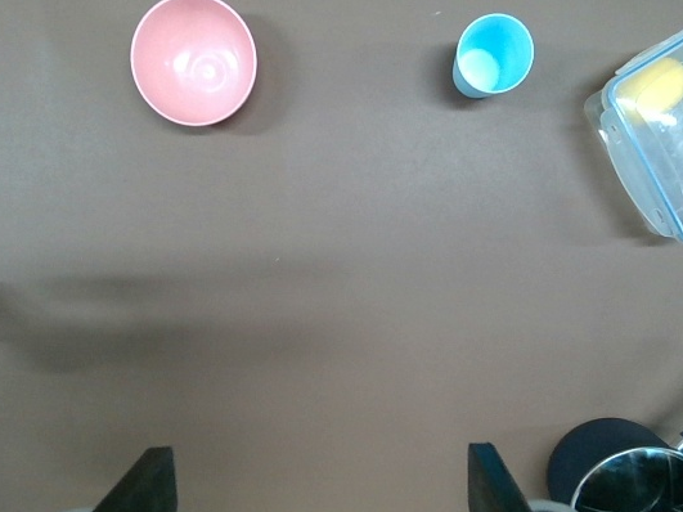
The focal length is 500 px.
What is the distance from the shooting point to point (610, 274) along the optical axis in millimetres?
595

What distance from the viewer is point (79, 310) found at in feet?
2.072

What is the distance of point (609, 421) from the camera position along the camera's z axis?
0.609 meters

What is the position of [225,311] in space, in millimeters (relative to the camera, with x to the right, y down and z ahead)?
(-144, 70, 623)

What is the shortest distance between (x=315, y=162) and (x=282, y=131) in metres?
0.053

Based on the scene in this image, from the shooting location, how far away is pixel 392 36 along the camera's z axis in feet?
1.878

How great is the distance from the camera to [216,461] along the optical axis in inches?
25.59

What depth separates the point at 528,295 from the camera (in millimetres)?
603

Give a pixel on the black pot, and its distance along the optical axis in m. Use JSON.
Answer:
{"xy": [630, 484], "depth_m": 0.591}

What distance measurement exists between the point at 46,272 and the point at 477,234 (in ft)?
1.752

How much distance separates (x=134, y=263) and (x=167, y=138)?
15.8 centimetres

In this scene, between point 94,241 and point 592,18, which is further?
point 94,241

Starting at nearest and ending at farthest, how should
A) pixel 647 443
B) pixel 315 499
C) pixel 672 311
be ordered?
pixel 647 443 < pixel 672 311 < pixel 315 499

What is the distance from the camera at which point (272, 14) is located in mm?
575

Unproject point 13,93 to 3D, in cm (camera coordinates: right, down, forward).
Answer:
(-38.7, -19.2, 60.0)

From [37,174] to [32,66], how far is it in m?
0.125

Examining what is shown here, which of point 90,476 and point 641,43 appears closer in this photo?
point 641,43

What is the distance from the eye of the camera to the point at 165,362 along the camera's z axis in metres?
0.635
